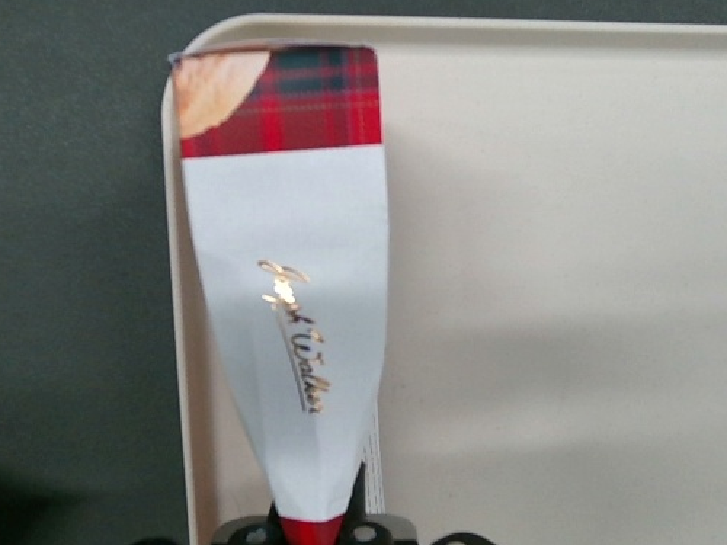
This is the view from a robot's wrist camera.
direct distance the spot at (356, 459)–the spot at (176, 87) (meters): 0.084
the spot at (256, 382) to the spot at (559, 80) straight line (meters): 0.172
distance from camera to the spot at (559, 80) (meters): 0.220
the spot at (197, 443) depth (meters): 0.206
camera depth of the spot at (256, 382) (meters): 0.115
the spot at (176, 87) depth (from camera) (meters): 0.112
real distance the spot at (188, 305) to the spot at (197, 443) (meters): 0.052
